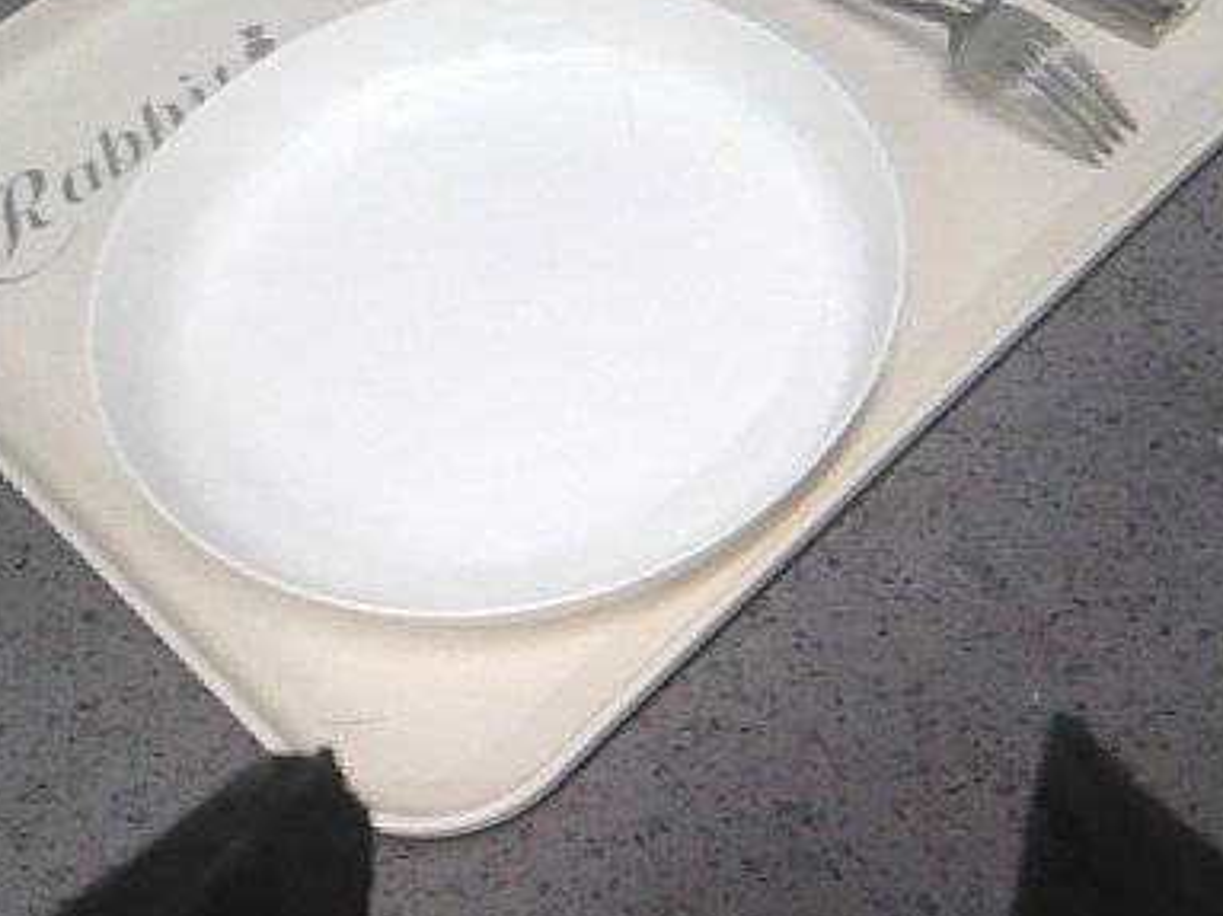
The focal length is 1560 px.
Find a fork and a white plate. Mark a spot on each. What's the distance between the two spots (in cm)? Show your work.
Fork: at (1013, 55), depth ≈ 37.7 cm
White plate: at (509, 292), depth ≈ 36.8 cm
Offset across the image ≈ 13.3 cm
Depth offset = 37.7 − 36.8 = 0.9 cm
Distance = √(offset across the image² + depth offset²) = √(13.3² + 0.9²) = 13.3 cm
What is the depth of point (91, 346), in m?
0.35
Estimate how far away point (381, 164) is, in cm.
39.3
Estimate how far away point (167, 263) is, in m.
0.37
